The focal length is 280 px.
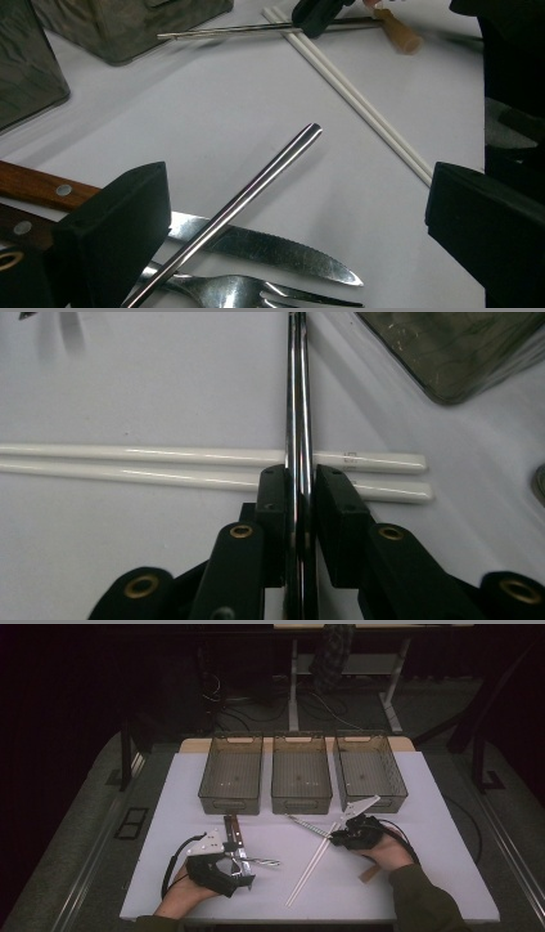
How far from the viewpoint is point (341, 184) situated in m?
0.170

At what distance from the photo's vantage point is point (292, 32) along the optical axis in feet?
0.891

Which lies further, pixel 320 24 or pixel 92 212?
pixel 320 24

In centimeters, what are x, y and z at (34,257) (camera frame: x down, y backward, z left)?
(2.0, -5.4, 4.6)

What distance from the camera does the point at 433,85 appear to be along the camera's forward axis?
0.264 m

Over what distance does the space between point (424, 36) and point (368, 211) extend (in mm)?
275

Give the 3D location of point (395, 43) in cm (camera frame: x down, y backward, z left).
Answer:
(-12.1, -30.0, -13.3)

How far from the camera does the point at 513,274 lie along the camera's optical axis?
0.060 metres

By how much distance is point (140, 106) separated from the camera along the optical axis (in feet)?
0.600

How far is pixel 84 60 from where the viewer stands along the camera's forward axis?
201 millimetres

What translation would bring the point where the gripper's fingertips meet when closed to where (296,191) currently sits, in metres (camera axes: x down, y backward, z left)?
(0.014, -0.048, -0.004)

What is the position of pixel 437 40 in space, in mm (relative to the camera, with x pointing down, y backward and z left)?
(-136, -331, -197)

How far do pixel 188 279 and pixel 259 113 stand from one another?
11.7 centimetres

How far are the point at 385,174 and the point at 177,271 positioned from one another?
0.135 metres

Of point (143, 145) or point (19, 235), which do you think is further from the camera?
point (143, 145)

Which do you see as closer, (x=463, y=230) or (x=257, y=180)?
(x=463, y=230)

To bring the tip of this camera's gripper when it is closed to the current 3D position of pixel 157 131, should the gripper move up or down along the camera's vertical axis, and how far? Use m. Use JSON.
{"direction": "up", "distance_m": 0.021}

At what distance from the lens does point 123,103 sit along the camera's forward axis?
0.182m

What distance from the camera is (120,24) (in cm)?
18.6

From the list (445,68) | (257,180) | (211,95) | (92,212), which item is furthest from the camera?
(445,68)

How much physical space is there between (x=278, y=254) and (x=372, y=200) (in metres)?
0.069

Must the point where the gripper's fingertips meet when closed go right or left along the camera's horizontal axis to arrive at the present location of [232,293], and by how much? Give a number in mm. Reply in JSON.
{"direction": "left", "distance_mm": 27}

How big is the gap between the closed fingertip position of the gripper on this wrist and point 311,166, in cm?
6.3

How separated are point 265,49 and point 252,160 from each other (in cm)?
12.9

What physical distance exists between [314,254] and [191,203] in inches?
2.65

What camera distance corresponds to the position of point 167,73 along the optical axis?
208 mm

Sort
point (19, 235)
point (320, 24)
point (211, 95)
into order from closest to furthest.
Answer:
point (19, 235)
point (211, 95)
point (320, 24)
